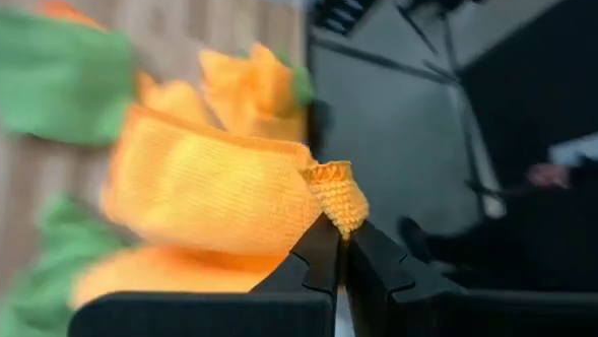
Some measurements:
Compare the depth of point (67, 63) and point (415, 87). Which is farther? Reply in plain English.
Comparing point (67, 63) with point (415, 87), the object at greater depth is point (415, 87).
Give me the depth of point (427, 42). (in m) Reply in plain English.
The image puts point (427, 42) at a depth of 2.28 m.
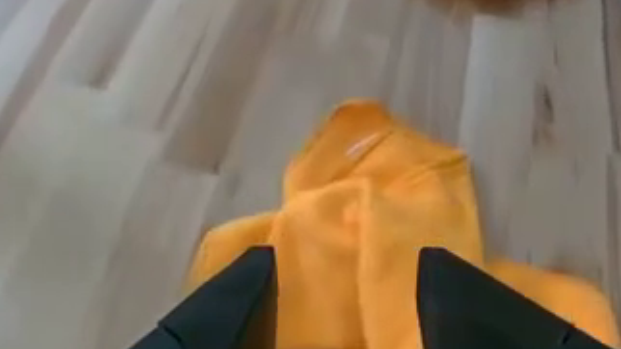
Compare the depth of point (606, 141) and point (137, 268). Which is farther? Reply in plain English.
Comparing point (606, 141) with point (137, 268), the object at greater depth is point (606, 141).
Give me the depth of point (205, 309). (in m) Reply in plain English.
The image puts point (205, 309) at a depth of 0.08 m.
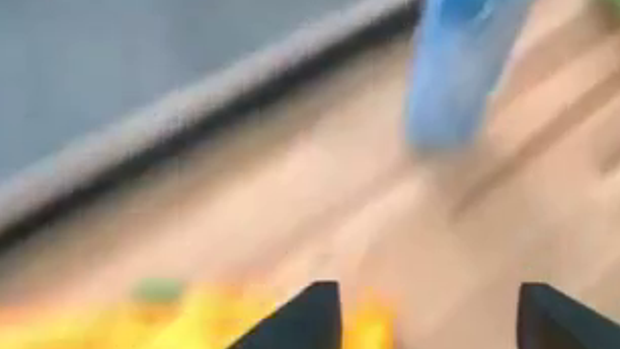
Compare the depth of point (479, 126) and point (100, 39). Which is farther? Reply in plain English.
Comparing point (479, 126) with point (100, 39), the object at greater depth is point (100, 39).
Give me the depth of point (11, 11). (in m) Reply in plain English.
The image puts point (11, 11) at a depth of 1.70 m.
